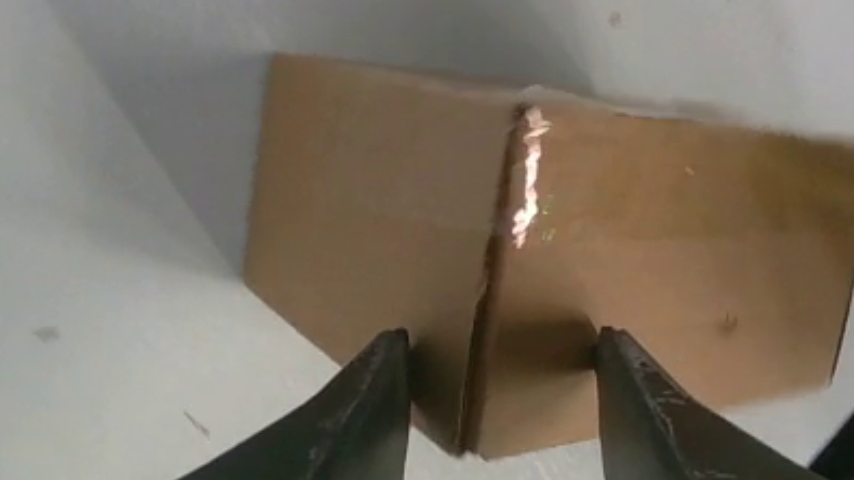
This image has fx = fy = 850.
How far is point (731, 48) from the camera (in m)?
0.309
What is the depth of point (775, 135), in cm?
17.0
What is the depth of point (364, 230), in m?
0.167
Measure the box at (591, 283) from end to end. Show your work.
True size: about 14.7 cm
Endpoints: (248, 235), (844, 319)
Size in the image = sqrt((844 - 248)^2 + (319 - 235)^2) = 602 px
